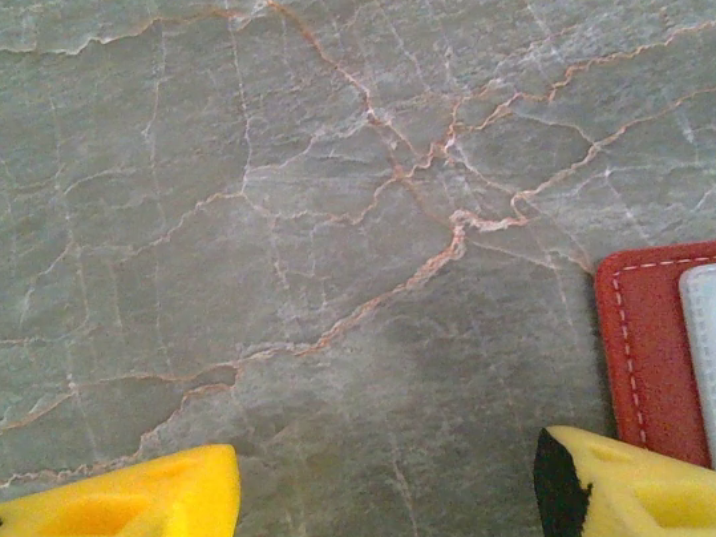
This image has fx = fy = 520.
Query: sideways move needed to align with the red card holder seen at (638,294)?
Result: 4.5 cm right
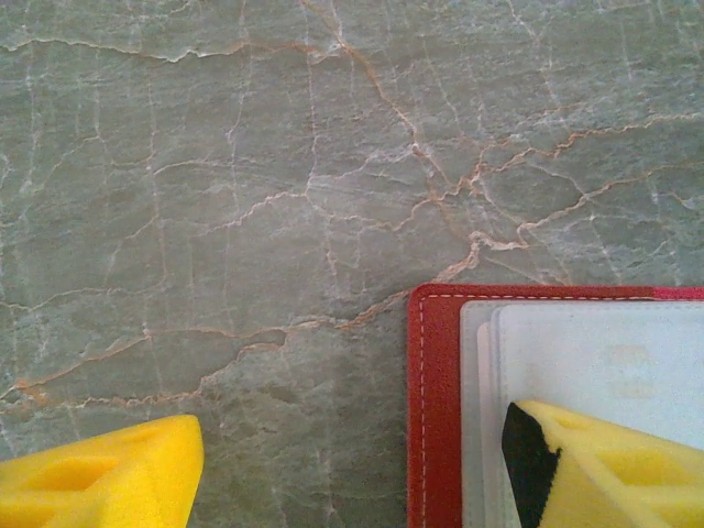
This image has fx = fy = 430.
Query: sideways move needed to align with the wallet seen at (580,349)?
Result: 5.1 cm right
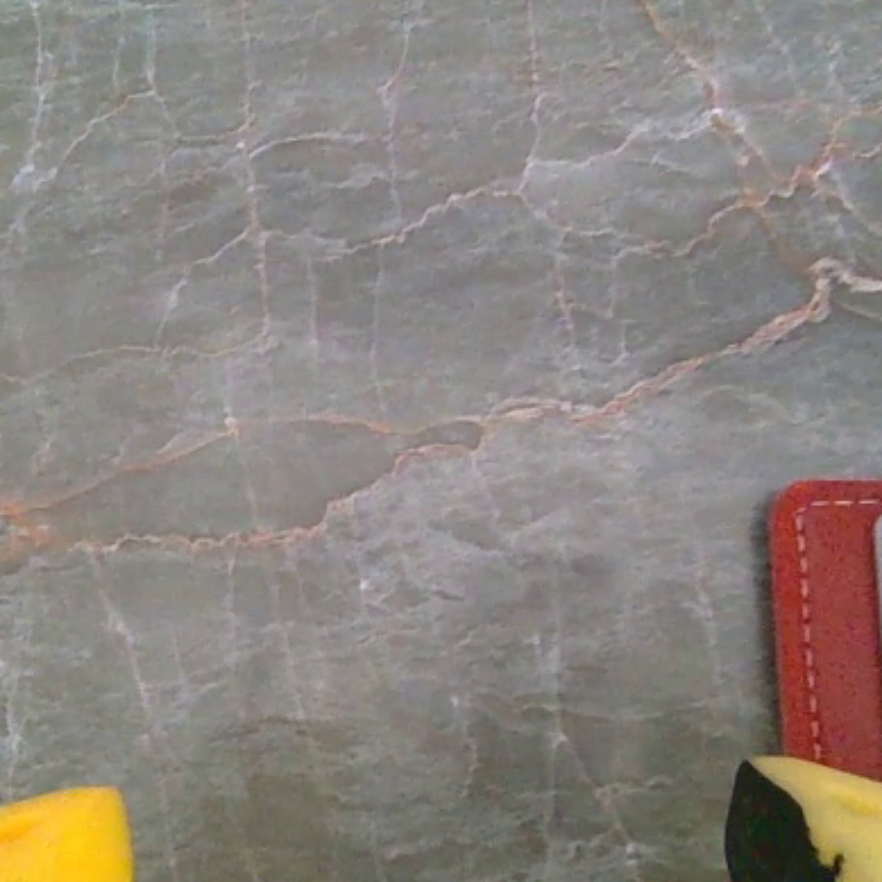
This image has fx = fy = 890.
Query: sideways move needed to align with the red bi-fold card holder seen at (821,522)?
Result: 5.3 cm right
